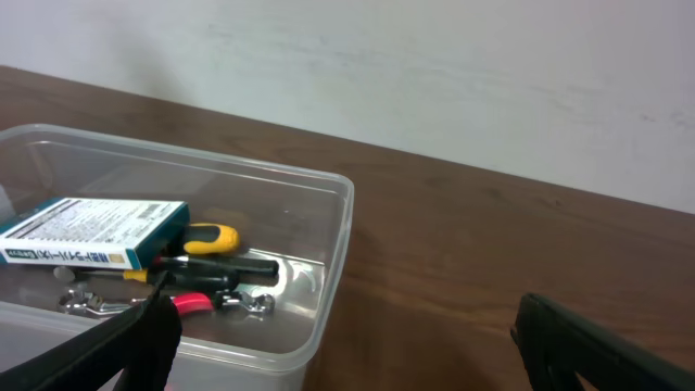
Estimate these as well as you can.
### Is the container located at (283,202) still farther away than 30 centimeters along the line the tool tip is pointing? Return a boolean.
False

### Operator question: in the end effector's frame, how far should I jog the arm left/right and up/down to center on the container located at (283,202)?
The gripper should go 5.8 centimeters to the left and 7.2 centimeters down.

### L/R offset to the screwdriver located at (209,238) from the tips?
I'd say 12.6 centimeters to the left.

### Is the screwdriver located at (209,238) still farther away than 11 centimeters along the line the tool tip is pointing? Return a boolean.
True

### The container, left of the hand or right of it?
The answer is left.

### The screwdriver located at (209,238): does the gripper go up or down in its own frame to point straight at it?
Shift down.

